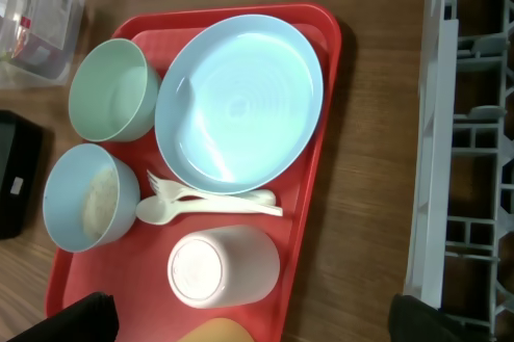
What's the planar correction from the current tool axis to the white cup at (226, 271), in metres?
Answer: It's 0.020 metres left and 0.085 metres down in the gripper's frame.
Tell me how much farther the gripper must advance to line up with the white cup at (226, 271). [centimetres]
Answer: About 12.3 centimetres along the axis.
